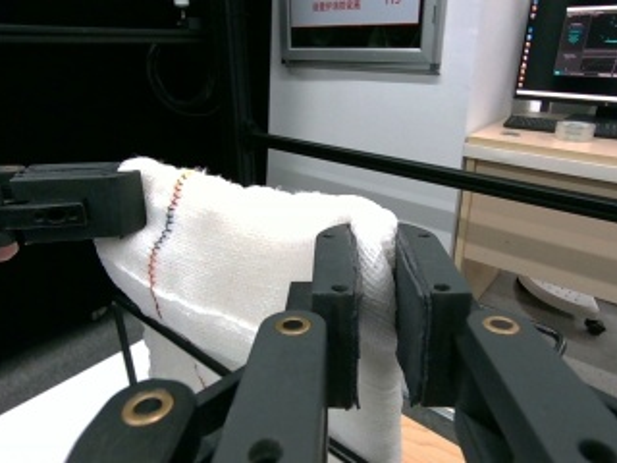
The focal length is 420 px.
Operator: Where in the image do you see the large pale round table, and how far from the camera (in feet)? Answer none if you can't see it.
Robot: none
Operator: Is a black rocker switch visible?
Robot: No.
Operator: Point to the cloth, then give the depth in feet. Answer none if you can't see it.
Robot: (240,253), 0.5 feet
